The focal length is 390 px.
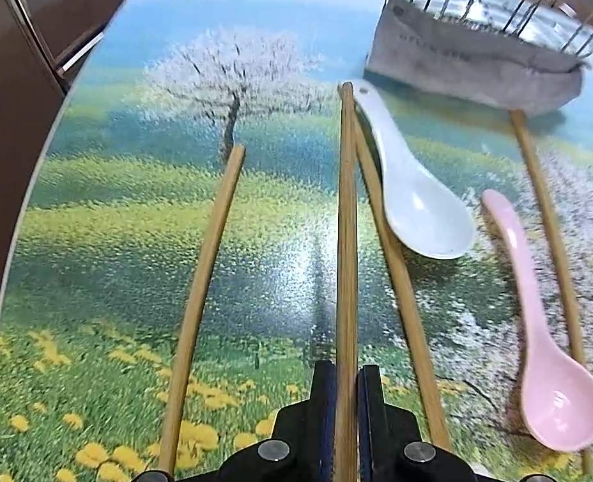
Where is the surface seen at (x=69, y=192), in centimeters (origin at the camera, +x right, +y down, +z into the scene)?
(-15.4, -3.5, 23.2)

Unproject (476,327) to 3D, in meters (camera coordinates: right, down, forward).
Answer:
(0.103, 0.049, 0.205)

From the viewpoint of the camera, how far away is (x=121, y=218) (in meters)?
0.225

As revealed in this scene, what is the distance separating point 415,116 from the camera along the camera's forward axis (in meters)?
0.261

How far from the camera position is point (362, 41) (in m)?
0.292

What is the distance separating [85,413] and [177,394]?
0.196 feet

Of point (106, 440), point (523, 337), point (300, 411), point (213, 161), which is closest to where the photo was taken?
point (300, 411)

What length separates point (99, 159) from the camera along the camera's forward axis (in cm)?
24.2

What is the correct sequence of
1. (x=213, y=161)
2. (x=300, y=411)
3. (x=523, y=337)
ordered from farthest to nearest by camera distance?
(x=213, y=161) > (x=523, y=337) > (x=300, y=411)

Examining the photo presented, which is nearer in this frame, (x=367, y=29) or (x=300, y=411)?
(x=300, y=411)

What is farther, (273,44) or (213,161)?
(273,44)

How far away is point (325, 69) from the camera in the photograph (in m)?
0.276

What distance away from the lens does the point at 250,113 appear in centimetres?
25.7

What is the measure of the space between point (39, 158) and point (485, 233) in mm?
316

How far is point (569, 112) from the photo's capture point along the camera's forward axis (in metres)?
0.273

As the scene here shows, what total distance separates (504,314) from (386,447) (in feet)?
0.546

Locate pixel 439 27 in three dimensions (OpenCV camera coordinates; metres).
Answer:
(0.081, -0.130, 0.200)

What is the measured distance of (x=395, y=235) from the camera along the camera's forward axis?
0.221 metres

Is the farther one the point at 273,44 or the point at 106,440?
the point at 273,44

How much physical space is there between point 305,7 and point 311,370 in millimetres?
292

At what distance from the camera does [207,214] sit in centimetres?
22.8

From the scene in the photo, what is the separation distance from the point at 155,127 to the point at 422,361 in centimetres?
22.6

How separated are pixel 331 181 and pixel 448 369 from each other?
13.0 centimetres
